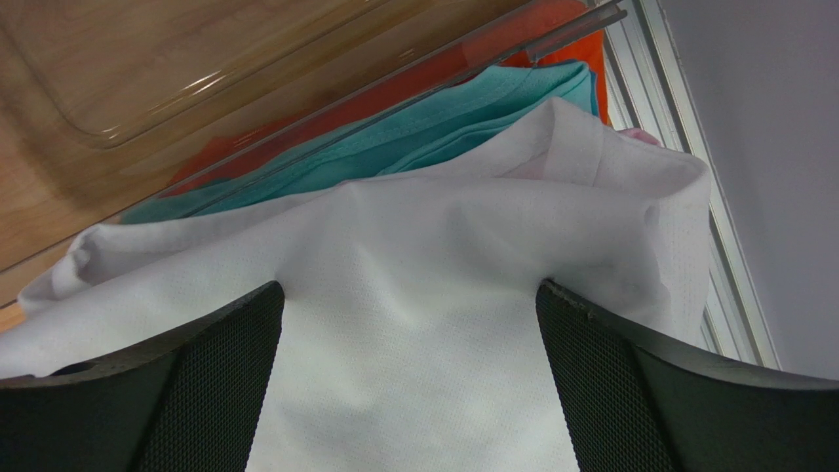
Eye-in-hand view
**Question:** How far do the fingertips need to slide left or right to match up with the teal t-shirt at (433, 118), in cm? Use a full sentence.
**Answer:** The side-to-side move that centers the gripper on the teal t-shirt at (433, 118) is 0.8 centimeters to the right.

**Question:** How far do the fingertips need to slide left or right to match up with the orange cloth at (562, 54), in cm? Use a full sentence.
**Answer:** The side-to-side move that centers the gripper on the orange cloth at (562, 54) is 5.4 centimeters to the right.

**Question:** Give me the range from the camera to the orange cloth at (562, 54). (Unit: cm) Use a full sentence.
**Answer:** The camera is separated from the orange cloth at (562, 54) by 15.3 centimeters.

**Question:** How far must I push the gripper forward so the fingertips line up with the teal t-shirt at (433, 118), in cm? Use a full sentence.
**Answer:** The fingertips would draw even with the teal t-shirt at (433, 118) after a forward move of 5.6 centimeters.

